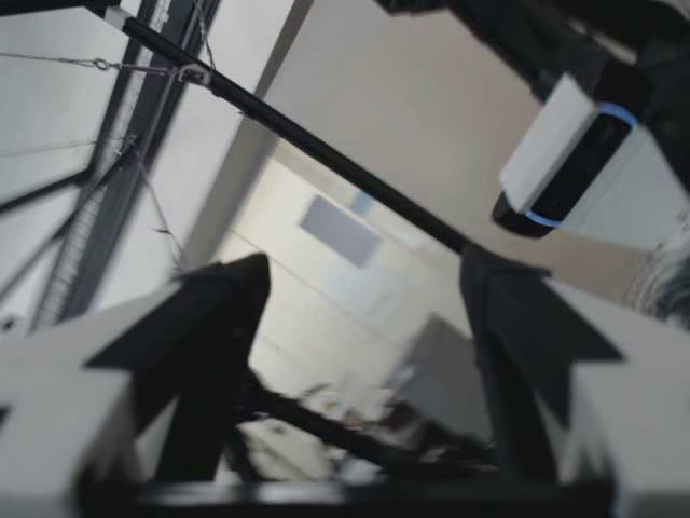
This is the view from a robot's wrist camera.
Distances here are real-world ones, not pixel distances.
what is distance between the spot at pixel column 277, row 325 and the spot at pixel column 123, row 134
3.7 feet
What distance separates the spot at pixel column 428, row 304 from the camera?
10.1 feet
distance the spot at pixel column 463, row 187 and the spot at pixel column 56, row 358
4.7 feet
How far into the scene is the spot at pixel column 311, row 331, counting from the camera?
10.6 feet
Estimate the distance that separates the spot at pixel column 428, row 304 and the spot at pixel column 311, row 331.
1.9 feet
Check whether the spot at pixel column 598, row 113 lies at a greater depth than the spot at pixel column 277, row 325. Return a boolean.
false
Is the spot at pixel column 56, row 358 set back farther from the camera than the spot at pixel column 123, row 134? Return a boolean.
false
What's the range from the camera to the spot at pixel column 463, row 187?
4.8 feet
